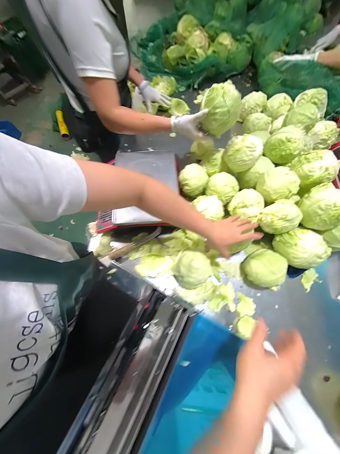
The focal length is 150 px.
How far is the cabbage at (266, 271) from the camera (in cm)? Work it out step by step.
Opposite edges: (240, 268), (287, 268)
True span ≈ 15.0 cm
Span in the image = 287 − 240 = 47 px
Depth = focal length × true span ÷ span in the image = 150 × 15.0 ÷ 47 = 47.9 cm
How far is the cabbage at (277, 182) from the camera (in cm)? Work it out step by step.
Opposite edges: (262, 195), (296, 174)
True span ≈ 13.3 cm
Span in the image = √((296 − 262)² + (195 − 174)²) = 40 px
Depth = focal length × true span ÷ span in the image = 150 × 13.3 ÷ 40 = 49.9 cm
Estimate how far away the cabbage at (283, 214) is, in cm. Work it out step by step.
Opposite edges: (259, 217), (302, 217)
True span ≈ 13.5 cm
Span in the image = 302 − 259 = 43 px
Depth = focal length × true span ÷ span in the image = 150 × 13.5 ÷ 43 = 47.1 cm
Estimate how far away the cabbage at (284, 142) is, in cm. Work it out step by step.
Opposite edges: (264, 144), (304, 144)
True span ≈ 14.4 cm
Span in the image = 304 − 264 = 40 px
Depth = focal length × true span ÷ span in the image = 150 × 14.4 ÷ 40 = 54.0 cm
